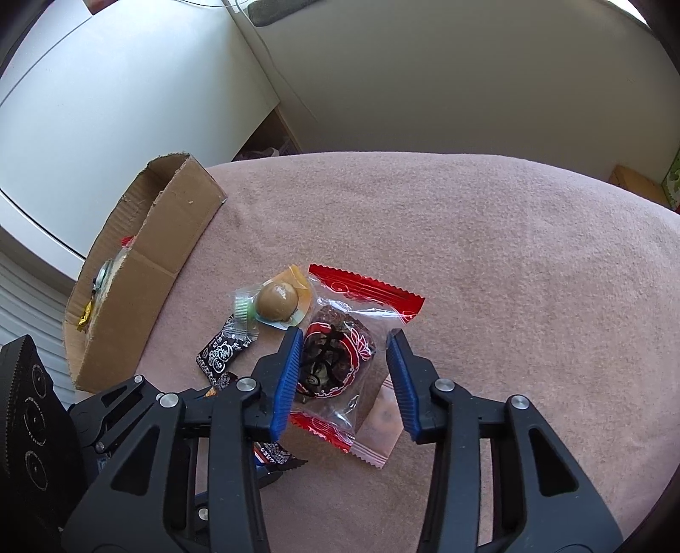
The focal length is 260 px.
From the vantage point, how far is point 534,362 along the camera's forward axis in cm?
10.3

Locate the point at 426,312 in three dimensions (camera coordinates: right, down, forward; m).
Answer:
(0.047, 0.024, 0.138)

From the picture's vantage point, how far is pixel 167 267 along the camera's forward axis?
0.20 meters

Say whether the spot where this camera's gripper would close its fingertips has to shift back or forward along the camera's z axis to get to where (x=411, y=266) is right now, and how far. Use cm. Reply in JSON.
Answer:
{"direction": "forward", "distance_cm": 2.3}

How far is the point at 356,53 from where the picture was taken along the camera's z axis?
430mm

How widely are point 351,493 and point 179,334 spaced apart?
7.07 inches

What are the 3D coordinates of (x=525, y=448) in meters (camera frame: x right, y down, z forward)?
(0.049, 0.048, 0.044)

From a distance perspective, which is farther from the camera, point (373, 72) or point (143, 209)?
point (373, 72)

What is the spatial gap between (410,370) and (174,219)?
0.724 ft

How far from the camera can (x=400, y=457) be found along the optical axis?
0.11 metres

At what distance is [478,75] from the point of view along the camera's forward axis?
1.230ft

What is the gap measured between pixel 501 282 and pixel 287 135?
784mm

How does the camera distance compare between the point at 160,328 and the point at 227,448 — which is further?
the point at 160,328

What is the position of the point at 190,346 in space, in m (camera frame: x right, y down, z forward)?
(-0.122, 0.063, 0.179)

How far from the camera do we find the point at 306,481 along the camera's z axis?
0.11 metres

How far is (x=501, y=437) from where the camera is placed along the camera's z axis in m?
0.06

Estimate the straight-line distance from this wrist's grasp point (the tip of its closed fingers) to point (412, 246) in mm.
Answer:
72

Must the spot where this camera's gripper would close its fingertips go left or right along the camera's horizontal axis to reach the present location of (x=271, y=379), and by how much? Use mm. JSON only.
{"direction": "left", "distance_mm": 25}

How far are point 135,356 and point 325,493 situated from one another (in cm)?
20.7

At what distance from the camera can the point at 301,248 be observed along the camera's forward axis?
18.5 centimetres

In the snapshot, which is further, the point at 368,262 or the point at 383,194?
the point at 383,194

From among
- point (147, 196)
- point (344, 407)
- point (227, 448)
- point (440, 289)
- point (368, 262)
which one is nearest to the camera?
point (227, 448)

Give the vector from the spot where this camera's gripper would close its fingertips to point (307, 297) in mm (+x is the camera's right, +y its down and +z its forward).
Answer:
(-22, -18, 32)

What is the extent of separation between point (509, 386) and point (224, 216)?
262 millimetres

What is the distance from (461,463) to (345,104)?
0.70 meters

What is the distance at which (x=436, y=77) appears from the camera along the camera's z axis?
0.42 m

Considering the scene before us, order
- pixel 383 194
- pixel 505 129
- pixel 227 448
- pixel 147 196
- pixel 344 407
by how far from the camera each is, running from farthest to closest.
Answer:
pixel 505 129
pixel 147 196
pixel 383 194
pixel 344 407
pixel 227 448
